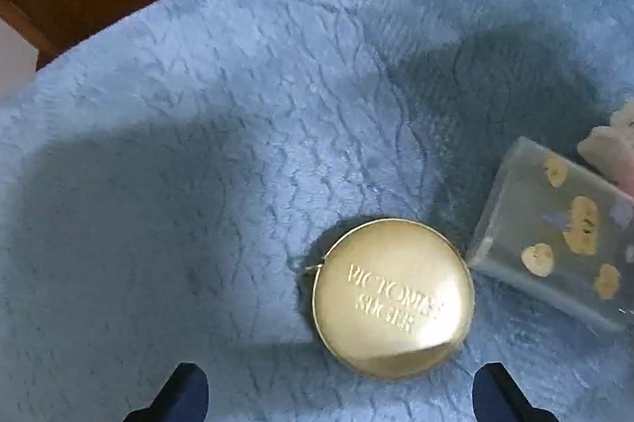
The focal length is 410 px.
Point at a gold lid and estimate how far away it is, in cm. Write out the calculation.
Pixel: (392, 289)
Edges: (336, 242), (449, 355)
Span in the image = √((449 - 336)² + (355 - 242)²) = 160 px
Real span ≈ 5.3 cm
Distance from the camera = focal length × real span / span in the image = 410 × 5.3 / 160 = 13.6 cm
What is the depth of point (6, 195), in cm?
17.0
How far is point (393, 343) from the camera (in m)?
0.13
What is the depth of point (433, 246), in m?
0.13
